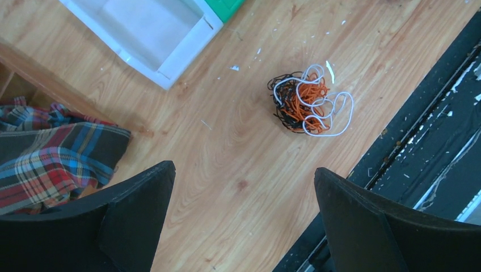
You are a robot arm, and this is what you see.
side-to-side offset of the plaid cloth seen at [62, 147] from fingertips

Left: 0.195 metres.

Estimate how much forward motion is left before the fingertips draw level with the plaid cloth seen at [62, 147].

0.073 metres.

